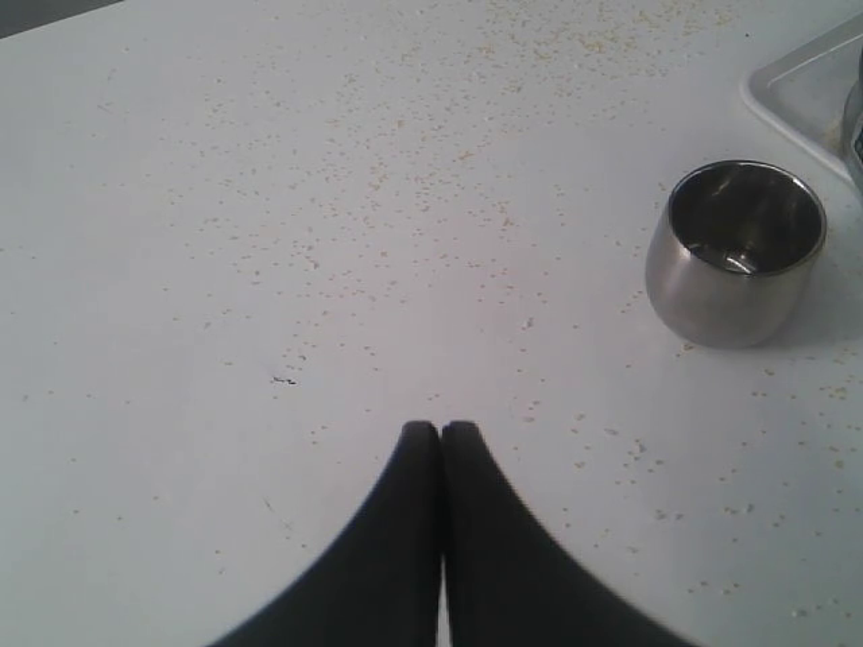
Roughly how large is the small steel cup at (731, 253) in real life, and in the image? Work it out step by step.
Actual size ≈ 9.0 cm
Opposite edges: (693, 341), (770, 166)
Size in the image = √((770 - 693)² + (341 - 166)²) = 191 px
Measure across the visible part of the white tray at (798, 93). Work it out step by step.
Actual size ≈ 6.4 cm
Opposite edges: (742, 87), (845, 96)
Size in the image = √((845 - 742)² + (96 - 87)²) = 103 px
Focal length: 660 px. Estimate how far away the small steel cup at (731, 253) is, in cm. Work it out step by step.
Distance from the camera = focal length · actual size / size in the image = 660 · 9.0 / 191 = 31.1 cm
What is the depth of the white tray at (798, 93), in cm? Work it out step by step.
Distance from the camera = focal length · actual size / size in the image = 660 · 6.4 / 103 = 41.0 cm
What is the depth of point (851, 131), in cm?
36.6
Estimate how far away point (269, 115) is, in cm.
49.8
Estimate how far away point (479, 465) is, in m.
0.098
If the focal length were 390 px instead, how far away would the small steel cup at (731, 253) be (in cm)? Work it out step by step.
Distance from the camera = focal length · actual size / size in the image = 390 · 9.0 / 191 = 18.4 cm
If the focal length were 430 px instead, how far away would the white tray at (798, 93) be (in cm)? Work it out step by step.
Distance from the camera = focal length · actual size / size in the image = 430 · 6.4 / 103 = 26.7 cm
